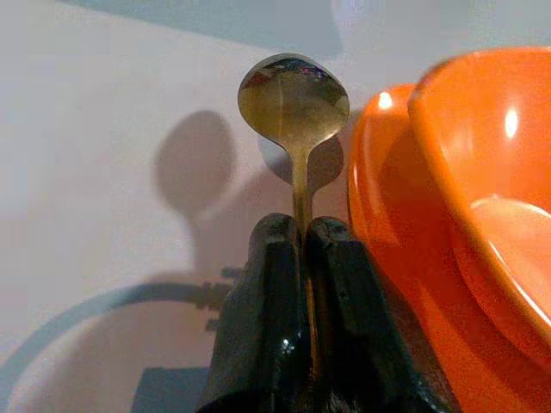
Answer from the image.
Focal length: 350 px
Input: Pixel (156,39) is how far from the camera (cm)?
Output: 17.8 centimeters
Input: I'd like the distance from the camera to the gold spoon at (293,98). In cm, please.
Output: 12.9 centimeters
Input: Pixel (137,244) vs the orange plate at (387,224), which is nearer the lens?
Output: Pixel (137,244)
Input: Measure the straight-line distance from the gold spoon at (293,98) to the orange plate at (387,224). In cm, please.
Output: 5.9 centimeters
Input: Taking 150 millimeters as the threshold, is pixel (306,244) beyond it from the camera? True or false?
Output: False
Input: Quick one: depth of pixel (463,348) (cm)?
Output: 11.3 centimeters
